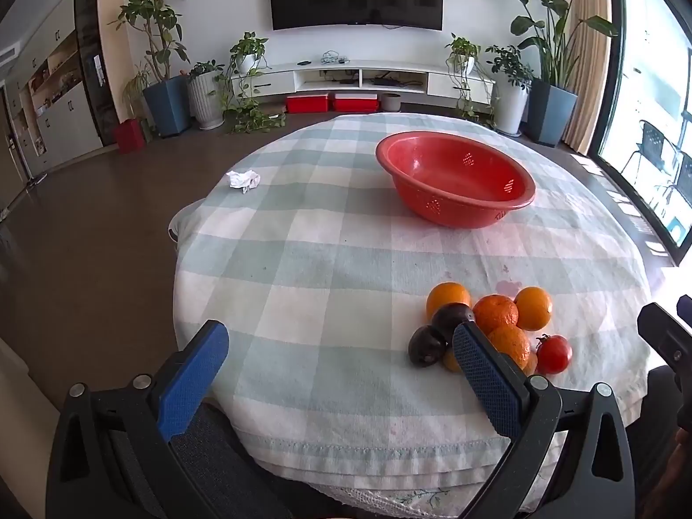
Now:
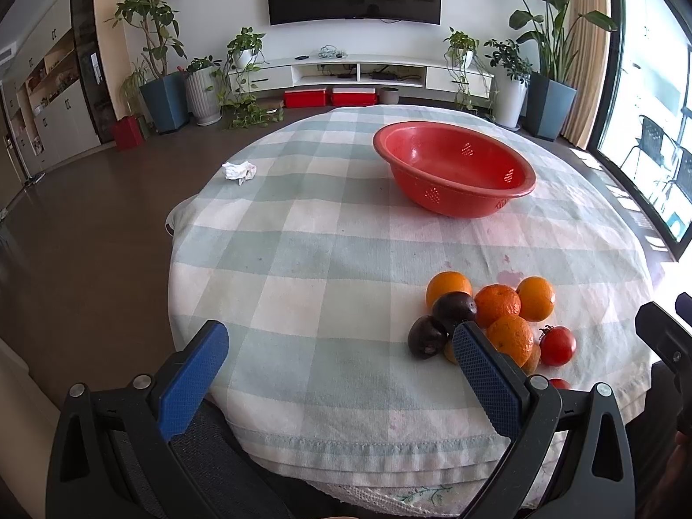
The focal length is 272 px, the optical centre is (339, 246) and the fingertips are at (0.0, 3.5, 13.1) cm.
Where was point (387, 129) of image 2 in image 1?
[389, 140]
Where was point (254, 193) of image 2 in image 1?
[258, 202]
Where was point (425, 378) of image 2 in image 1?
[424, 385]
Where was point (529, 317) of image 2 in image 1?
[526, 326]
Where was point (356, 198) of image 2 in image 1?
[358, 208]
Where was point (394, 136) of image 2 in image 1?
[396, 147]
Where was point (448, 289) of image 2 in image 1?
[448, 300]
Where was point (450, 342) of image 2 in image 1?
[450, 348]
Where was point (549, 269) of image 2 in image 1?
[548, 278]
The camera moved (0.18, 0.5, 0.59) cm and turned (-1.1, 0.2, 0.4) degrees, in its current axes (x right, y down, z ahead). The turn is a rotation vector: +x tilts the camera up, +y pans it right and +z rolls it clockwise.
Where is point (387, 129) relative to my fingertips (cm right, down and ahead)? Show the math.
Same point in image 1: (389, 140)
Lens distortion: small
With the camera's turn undone = (389, 140) rotated by (1.1, -0.2, -0.4) degrees = (388, 134)
Shift in y = 134 - 129 = 5 px, too small to triangulate
Estimated depth ≈ 31.8 cm
Right of the camera ≈ 6.0 cm
Down from the camera ≈ -14.6 cm
From the fingertips = (right, down, depth) - fingertips = (6.0, -14.6, 31.8) - (0.0, 3.5, 13.1) = (6.0, -18.1, 18.7) cm
Is that point where the fingertips would close? no
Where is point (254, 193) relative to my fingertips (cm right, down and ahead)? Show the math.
Same point in image 1: (258, 202)
Lens distortion: small
With the camera's turn undone = (258, 202) rotated by (1.1, -0.2, -0.4) degrees = (256, 197)
Shift in y = 197 - 193 = 4 px, too small to triangulate
Estimated depth ≈ 32.1 cm
Right of the camera ≈ -10.6 cm
Down from the camera ≈ -6.5 cm
From the fingertips = (right, down, depth) - fingertips = (-10.6, -6.5, 32.1) - (0.0, 3.5, 13.1) = (-10.6, -10.0, 19.0) cm
Is that point where the fingertips would close? no
